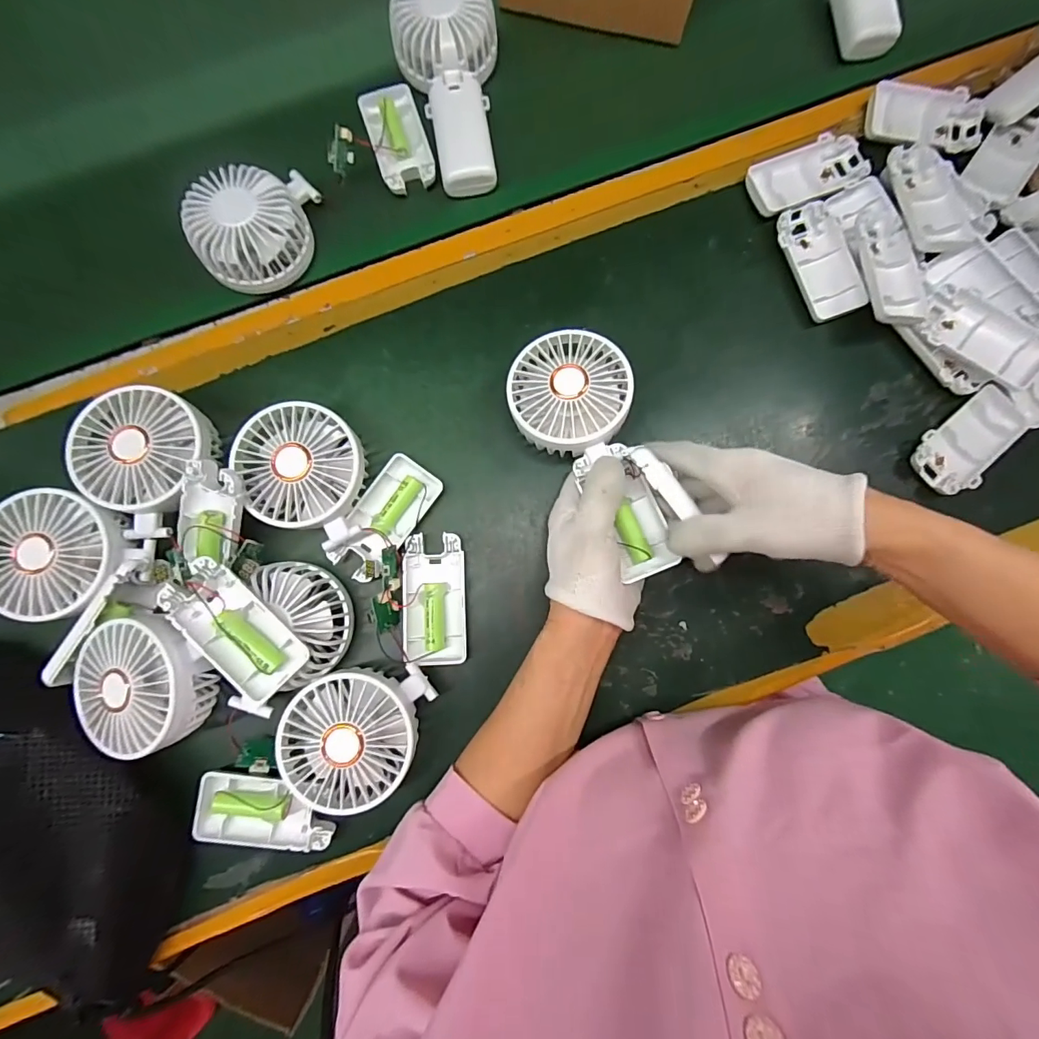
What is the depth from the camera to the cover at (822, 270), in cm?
39.0
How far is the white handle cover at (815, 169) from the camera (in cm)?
39.9
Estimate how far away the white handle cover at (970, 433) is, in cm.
37.7
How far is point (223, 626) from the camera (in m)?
0.294
